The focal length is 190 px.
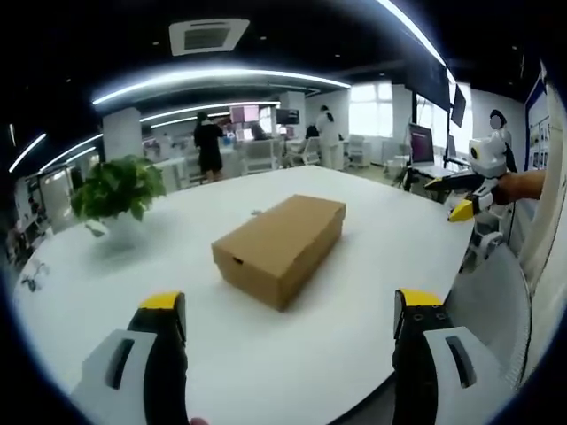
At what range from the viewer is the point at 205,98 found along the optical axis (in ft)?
15.76

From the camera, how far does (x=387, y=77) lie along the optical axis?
3543 mm

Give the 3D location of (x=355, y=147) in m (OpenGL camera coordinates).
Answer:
(1.732, 1.700, -4.583)

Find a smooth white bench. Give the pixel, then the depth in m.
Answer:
(310, 354), 0.207 m

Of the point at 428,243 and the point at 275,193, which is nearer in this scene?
the point at 428,243

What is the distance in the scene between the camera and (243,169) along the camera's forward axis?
9.695 ft

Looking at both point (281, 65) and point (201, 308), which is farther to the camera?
point (281, 65)

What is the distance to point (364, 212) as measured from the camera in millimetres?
621

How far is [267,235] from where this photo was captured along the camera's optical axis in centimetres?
34.1

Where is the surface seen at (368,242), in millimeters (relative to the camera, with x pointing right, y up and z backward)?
(203, -81, -458)

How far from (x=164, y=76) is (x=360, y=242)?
4.50m

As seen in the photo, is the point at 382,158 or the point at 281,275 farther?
the point at 382,158

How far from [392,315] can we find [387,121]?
541.4 cm

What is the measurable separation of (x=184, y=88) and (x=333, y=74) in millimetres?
4133

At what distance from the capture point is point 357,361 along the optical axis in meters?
0.19

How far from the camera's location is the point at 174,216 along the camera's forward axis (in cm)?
65.3

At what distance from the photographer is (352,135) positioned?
4582mm

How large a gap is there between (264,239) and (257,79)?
18.456ft
